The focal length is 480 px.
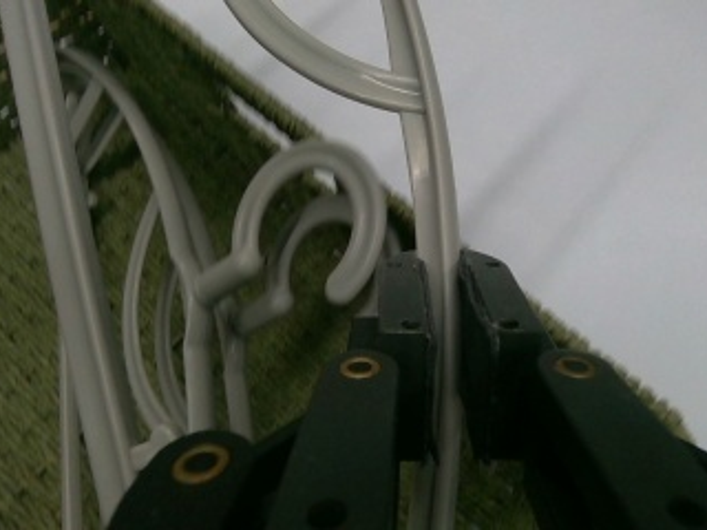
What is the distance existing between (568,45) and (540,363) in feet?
1.12

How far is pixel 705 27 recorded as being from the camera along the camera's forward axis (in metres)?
0.34

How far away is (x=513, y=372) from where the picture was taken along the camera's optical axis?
0.250 feet

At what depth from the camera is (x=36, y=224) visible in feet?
0.98

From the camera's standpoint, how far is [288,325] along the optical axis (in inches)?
10.67

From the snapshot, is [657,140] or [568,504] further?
[657,140]

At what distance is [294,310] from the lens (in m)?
0.27

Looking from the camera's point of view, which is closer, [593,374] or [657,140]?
[593,374]

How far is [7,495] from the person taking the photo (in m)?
0.25

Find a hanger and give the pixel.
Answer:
[429,166]

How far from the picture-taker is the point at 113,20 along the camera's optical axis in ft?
0.93

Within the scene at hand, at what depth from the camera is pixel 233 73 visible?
19.1 centimetres

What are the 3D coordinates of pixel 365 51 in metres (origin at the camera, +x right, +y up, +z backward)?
(0.009, 0.152, -0.342)

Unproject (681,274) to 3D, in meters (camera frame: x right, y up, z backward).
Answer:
(0.197, -0.006, -0.271)

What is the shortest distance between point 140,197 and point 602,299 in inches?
11.11

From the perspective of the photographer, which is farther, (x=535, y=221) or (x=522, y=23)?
(x=522, y=23)

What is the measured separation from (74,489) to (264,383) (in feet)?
0.34

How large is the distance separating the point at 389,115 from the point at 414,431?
274 mm
